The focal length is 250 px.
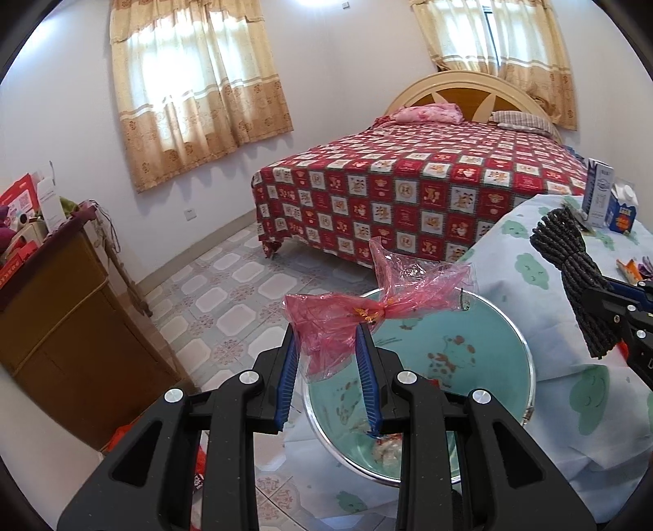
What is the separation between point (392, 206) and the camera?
0.833 meters

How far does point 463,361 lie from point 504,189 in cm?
51.2

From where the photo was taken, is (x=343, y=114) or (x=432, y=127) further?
(x=343, y=114)

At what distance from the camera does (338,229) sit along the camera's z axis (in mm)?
1079

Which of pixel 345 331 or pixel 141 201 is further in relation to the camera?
pixel 141 201

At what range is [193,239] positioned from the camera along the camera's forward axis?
183.1 cm

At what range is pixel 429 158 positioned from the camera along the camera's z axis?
28.86 inches

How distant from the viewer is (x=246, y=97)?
1724 mm

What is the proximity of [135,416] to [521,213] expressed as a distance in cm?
131.7

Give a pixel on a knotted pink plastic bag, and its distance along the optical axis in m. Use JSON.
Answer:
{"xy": [367, 310], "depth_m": 0.131}

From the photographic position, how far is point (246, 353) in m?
1.004

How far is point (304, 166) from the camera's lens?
39.92 inches

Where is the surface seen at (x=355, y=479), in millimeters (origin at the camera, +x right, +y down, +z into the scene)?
(42, 314, 276)

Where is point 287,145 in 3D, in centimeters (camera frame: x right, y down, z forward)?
(-38.9, -121.6, 226.1)

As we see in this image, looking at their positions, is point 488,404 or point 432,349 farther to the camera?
point 432,349

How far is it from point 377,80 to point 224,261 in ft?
8.194

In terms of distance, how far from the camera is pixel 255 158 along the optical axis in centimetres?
205.2

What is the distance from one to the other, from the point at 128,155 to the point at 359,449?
196.3 cm
